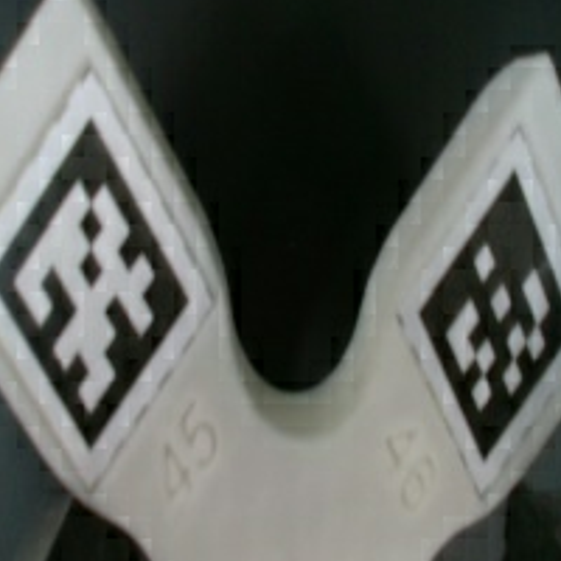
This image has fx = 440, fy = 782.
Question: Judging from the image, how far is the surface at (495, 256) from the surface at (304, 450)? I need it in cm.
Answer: 4

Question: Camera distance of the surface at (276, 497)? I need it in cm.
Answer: 7

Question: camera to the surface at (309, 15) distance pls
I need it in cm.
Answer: 10

